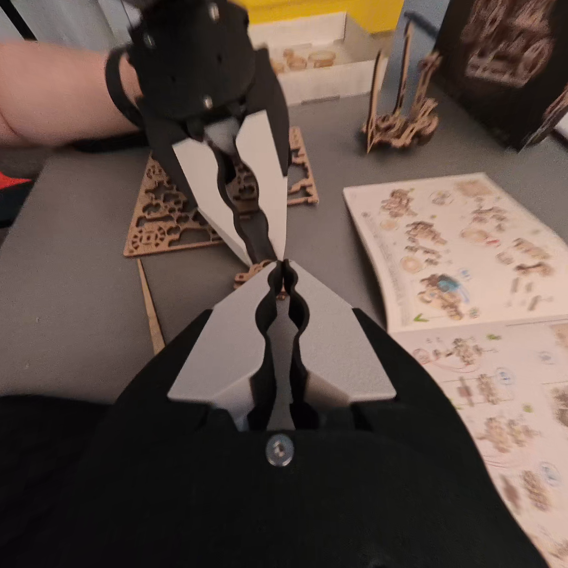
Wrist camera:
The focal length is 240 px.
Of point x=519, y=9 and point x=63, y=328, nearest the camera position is point x=63, y=328.
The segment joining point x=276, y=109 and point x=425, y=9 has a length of 593 mm.
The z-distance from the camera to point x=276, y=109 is 152 mm.
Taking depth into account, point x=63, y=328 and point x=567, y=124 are 535 mm apart.
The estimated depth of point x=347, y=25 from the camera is 390 mm.
